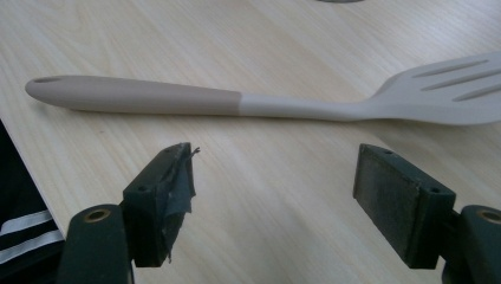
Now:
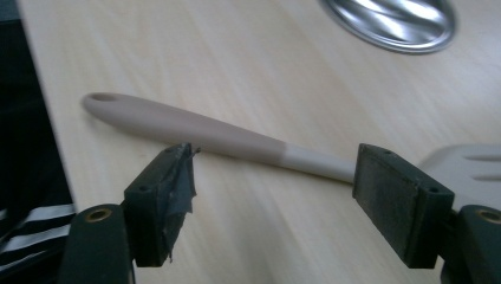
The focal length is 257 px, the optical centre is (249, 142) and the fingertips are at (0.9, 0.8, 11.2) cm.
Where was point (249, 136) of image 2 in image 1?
[204, 93]
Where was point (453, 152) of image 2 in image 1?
[401, 75]
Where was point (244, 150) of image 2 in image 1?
[200, 107]
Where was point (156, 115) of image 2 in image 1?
[106, 87]
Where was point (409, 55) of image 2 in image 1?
[350, 2]
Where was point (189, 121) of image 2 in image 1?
[141, 88]
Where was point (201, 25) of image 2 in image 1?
[141, 6]
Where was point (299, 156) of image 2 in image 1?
[256, 103]
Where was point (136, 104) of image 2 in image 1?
[83, 81]
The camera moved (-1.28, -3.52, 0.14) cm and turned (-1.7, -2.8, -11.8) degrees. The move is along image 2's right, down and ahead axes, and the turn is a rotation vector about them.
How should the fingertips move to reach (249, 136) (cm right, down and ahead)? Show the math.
Same point in image 1: (204, 93)
Lens distortion: small
With the camera's turn undone = (204, 93) rotated by (1.7, 2.8, 11.8) degrees = (228, 79)
Parallax in y = 79 - 136 = -57 px
Pixels from centre = 79 - 142 = -63 px
Depth = (focal length * move down - pixels from centre * move ahead) / parallax = (257 * (-3.52) - (-63) * 0.14) / (-57) = (-904.64 - (-8.82)) / (-57) = -895.82 / (-57) = 15.7 cm
Right of the camera = (x - centre x) * depth / focal length = (249 - 249) * 15.7 / 257 = 0.0 cm
Down from the camera = (y - centre y) * depth / focal length = (136 - 142) * 15.7 / 257 = -0.4 cm
From the fingertips = (right, down, depth) - fingertips = (0.0, -0.4, 15.7) - (0.9, 0.8, 11.2) = (-0.9, -1.2, 4.5) cm
Is that point where the fingertips would close? no
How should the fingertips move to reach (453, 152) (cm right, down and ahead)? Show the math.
Same point in image 1: (401, 75)
Lens distortion: small
With the camera's turn undone = (401, 75) rotated by (1.7, 2.8, 11.8) degrees = (431, 100)
Parallax in y = 100 - 152 = -52 px
Pixels from centre = 100 - 142 = -42 px
Depth = (focal length * move down - pixels from centre * move ahead) / parallax = (257 * (-3.52) - (-42) * 0.14) / (-52) = (-904.64 - (-5.88)) / (-52) = -898.76 / (-52) = 17.3 cm
Right of the camera ~ 13.9 cm
Down from the camera ~ 0.6 cm
From the fingertips = (right, down, depth) - fingertips = (13.9, 0.6, 17.3) - (0.9, 0.8, 11.2) = (13.0, -0.2, 6.1) cm
Is that point where the fingertips would close? no
